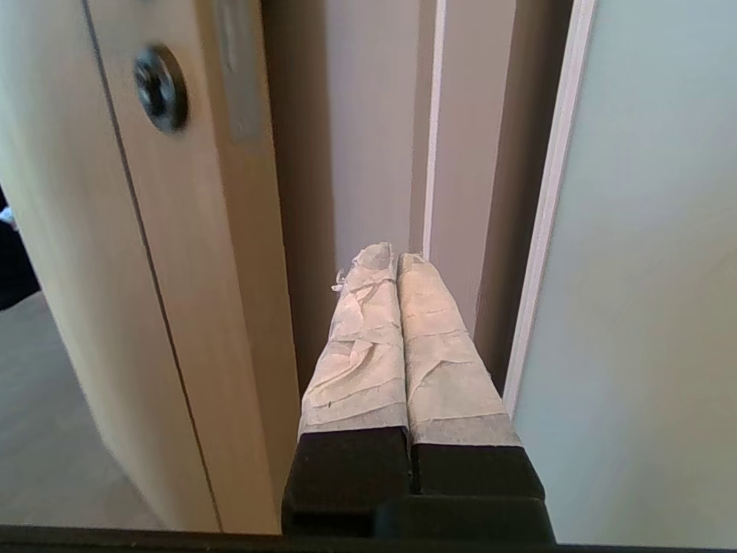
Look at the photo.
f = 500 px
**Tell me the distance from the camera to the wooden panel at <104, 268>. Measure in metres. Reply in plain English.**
The camera's distance to the wooden panel at <104, 268> comes out to 0.554 m.

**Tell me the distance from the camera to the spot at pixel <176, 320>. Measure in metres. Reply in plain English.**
The camera's distance to the spot at pixel <176, 320> comes out to 0.449 m.

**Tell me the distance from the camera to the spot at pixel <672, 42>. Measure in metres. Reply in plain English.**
The camera's distance to the spot at pixel <672, 42> comes out to 0.292 m.

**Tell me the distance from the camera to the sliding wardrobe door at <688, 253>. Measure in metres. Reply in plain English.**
The camera's distance to the sliding wardrobe door at <688, 253> comes out to 0.321 m.

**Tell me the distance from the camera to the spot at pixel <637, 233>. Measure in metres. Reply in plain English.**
The camera's distance to the spot at pixel <637, 233> comes out to 0.341 m.

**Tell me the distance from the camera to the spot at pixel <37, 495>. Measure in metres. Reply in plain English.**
The camera's distance to the spot at pixel <37, 495> comes out to 1.158 m.

